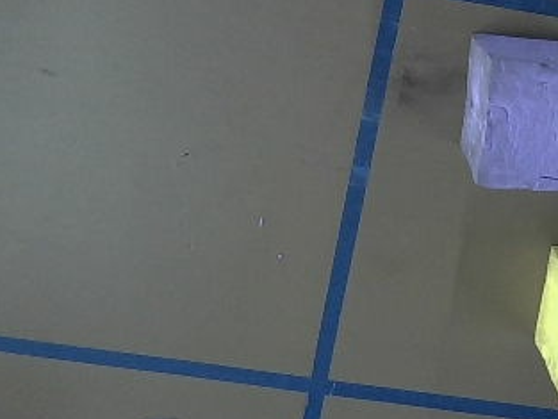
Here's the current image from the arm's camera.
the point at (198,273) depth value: 18 inches
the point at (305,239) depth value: 18 inches
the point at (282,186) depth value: 18 inches
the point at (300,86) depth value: 17 inches
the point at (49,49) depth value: 17 inches
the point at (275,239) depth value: 18 inches
